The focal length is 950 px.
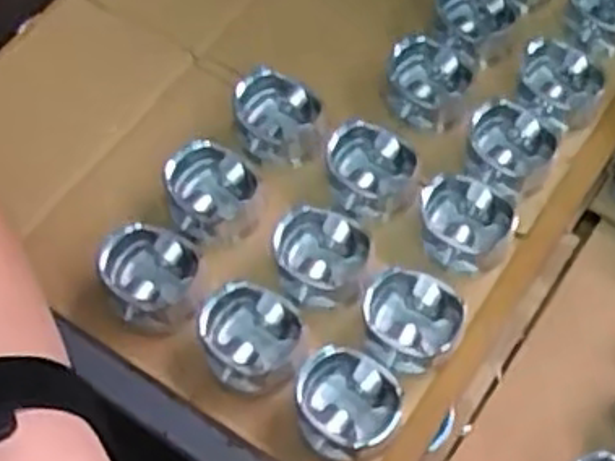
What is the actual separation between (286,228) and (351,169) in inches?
3.12

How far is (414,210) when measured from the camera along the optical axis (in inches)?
29.87

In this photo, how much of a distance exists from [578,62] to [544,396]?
28.8 cm

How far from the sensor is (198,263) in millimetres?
749

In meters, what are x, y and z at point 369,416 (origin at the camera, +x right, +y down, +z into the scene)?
(0.046, 0.134, 0.695)

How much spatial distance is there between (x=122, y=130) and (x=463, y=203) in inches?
12.10

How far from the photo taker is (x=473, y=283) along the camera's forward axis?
2.501 feet

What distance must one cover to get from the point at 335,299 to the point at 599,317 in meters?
0.24

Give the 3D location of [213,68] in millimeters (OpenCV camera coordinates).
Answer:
(-84, -147, 873)

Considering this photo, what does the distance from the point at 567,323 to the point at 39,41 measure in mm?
540

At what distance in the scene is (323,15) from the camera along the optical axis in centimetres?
95.4

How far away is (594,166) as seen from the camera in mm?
823

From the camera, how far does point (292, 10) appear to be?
3.139ft

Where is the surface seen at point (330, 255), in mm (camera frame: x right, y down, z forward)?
(19, 20, 757)

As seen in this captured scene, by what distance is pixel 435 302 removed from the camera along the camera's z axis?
71.4 cm

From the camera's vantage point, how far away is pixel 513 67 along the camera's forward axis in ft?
2.75

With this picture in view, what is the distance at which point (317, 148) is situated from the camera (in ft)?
2.60
